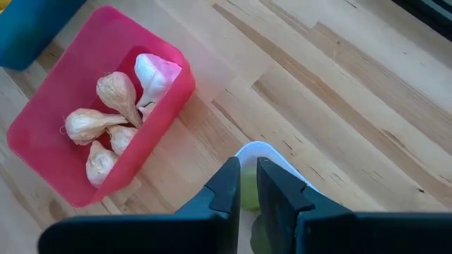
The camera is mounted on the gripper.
1. What forward distance along the gripper's pointing direction separates the fingertips from the pink-red basket seen at (111, 39)? Roughly is fine.
The pink-red basket seen at (111, 39) is 194 millimetres ahead.
2. What's the horizontal offset of the pink-red basket seen at (111, 39) from the tool tip in this view? Roughly is fine.
Just about 152 millimetres left.
3. on the wrist cam picture how far up or down is the pink-red basket seen at (111, 39) from where the fingers aim
Roughly is fine.
Roughly 59 millimetres up.
